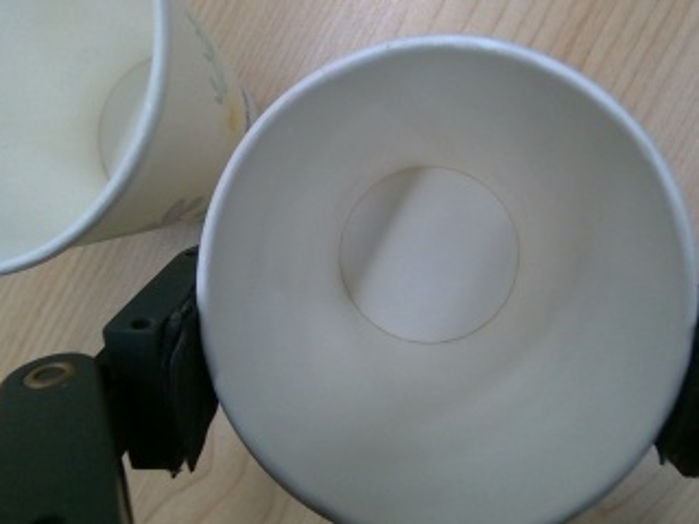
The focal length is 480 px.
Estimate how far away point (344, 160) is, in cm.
9.7
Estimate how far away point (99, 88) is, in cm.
14.9
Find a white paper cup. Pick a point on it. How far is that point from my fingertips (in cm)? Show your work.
Where the fingertips would meet: pixel (402, 270), depth ≈ 11.2 cm
White paper cup: pixel (444, 284), depth ≈ 13.1 cm
Ahead = object depth - fingertip depth = 13.1 - 11.2 = 1.9 cm
Right of the fingertips ≈ 1.3 cm
Down from the fingertips ≈ 0.4 cm
Straight-line distance = sqrt(ahead^2 + right^2 + down^2) = sqrt(1.9^2 + 1.3^2 + 0.4^2) = 2.3 cm
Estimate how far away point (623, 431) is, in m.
0.071
